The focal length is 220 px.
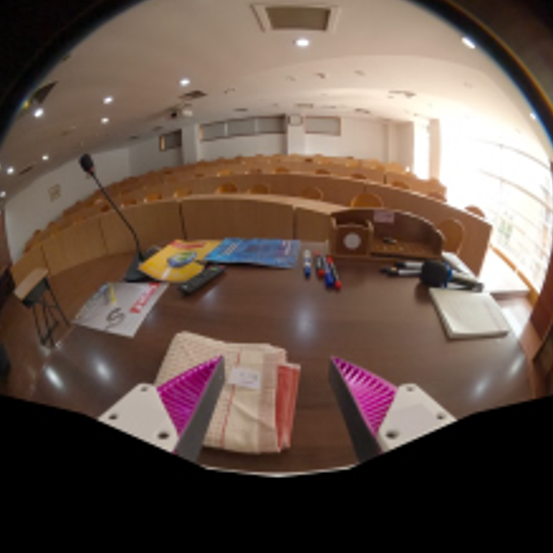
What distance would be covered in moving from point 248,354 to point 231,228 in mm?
2310

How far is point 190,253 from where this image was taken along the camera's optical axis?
2.339 feet

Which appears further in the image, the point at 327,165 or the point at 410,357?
the point at 327,165

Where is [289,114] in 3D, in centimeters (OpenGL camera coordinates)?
(37.2, 489.0, -535.7)

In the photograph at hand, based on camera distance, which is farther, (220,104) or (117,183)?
(117,183)

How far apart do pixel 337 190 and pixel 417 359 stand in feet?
9.66

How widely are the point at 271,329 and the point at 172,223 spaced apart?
287.2cm

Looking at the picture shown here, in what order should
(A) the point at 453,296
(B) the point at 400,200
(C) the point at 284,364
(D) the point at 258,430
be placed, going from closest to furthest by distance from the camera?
1. (D) the point at 258,430
2. (C) the point at 284,364
3. (A) the point at 453,296
4. (B) the point at 400,200

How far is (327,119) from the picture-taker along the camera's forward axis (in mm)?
5408

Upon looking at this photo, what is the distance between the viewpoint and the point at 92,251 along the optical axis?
2840 mm

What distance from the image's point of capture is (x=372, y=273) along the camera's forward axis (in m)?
0.58

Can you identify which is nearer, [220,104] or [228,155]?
[220,104]

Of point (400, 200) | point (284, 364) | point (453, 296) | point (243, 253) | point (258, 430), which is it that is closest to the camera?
point (258, 430)

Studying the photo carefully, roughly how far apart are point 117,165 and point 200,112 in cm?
416.9

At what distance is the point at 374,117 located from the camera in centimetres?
476.1

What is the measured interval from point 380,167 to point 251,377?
481.5cm

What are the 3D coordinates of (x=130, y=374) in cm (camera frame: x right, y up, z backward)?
(-26.8, -17.9, -30.5)

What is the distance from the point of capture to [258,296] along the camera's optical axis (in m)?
0.51

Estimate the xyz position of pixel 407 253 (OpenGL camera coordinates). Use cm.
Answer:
(42.5, 7.4, -62.3)

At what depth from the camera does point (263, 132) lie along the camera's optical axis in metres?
5.92

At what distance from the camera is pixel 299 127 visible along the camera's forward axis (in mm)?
5529

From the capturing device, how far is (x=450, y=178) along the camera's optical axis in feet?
11.49

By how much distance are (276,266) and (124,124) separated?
5.07 metres
